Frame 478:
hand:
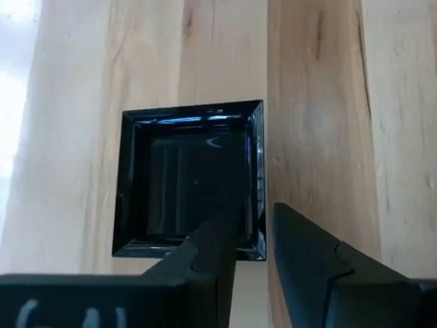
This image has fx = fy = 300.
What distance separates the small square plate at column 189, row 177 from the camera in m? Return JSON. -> {"result_m": 0.122}
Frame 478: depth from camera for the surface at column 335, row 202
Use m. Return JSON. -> {"result_m": 0.109}
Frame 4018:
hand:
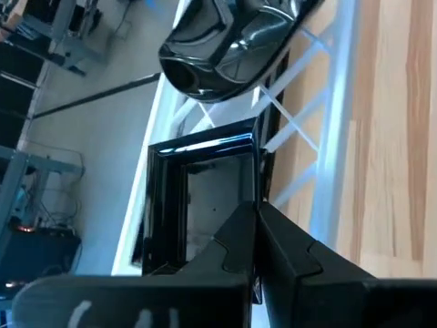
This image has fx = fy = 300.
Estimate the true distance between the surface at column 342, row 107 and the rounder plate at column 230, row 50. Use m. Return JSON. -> {"result_m": 0.068}
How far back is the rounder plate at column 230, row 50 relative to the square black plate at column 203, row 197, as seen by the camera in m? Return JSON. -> {"result_m": 0.024}
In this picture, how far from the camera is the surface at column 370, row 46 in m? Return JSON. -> {"result_m": 0.263}
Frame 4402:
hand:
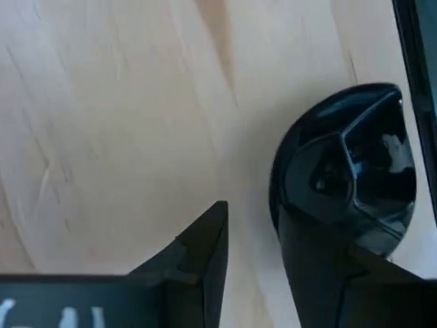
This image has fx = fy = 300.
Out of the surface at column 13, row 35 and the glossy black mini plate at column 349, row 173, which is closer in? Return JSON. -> {"result": "surface at column 13, row 35"}
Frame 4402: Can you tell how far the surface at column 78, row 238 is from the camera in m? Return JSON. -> {"result_m": 0.107}
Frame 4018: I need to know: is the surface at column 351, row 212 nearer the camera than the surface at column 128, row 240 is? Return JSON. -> {"result": false}
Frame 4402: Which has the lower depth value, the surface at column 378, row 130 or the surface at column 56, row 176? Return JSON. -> {"result": "surface at column 56, row 176"}
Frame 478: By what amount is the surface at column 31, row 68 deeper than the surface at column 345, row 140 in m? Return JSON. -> {"result_m": 0.051}
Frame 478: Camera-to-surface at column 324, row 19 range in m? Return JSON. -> {"result_m": 0.125}
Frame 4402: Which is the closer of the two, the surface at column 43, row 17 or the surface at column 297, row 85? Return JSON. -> {"result": "surface at column 43, row 17"}
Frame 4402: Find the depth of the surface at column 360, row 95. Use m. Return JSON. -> {"result_m": 0.131}
